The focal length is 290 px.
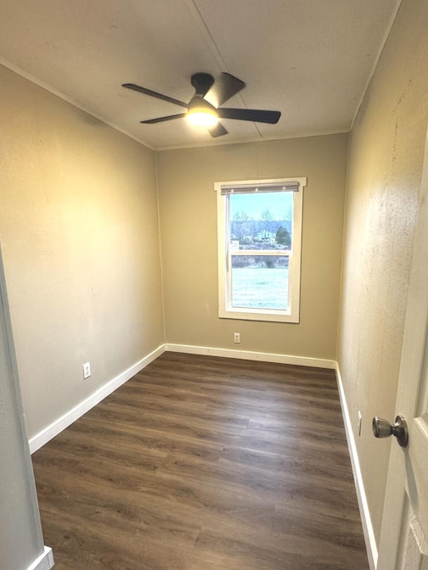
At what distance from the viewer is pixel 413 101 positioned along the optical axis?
1034mm

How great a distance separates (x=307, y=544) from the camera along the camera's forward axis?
4.34 feet

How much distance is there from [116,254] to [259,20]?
2.10 meters

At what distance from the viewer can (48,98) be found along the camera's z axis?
6.95 feet

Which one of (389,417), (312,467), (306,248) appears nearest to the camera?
(389,417)

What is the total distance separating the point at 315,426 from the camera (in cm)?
219

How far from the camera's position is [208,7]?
1368mm

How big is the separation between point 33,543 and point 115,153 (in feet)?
9.21

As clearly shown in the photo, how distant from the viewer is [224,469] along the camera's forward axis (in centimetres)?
180

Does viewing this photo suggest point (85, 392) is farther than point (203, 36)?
Yes

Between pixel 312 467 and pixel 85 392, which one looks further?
pixel 85 392

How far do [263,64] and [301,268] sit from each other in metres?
1.91

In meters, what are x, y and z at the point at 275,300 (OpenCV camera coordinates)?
(0.75, 0.19, 3.39)

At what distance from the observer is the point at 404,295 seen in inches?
40.5

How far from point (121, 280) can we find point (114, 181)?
37.5 inches

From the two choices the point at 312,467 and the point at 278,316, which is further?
the point at 278,316

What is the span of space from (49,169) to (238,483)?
2464 millimetres

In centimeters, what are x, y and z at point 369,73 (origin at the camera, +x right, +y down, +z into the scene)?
(101, -136, 182)

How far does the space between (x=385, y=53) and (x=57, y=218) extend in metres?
2.30

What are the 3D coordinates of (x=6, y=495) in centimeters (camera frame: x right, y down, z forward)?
(-78, 80, 111)

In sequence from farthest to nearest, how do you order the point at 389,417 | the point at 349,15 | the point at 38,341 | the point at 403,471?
the point at 38,341 → the point at 349,15 → the point at 389,417 → the point at 403,471

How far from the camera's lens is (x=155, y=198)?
11.4 ft

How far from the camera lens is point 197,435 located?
2.14m
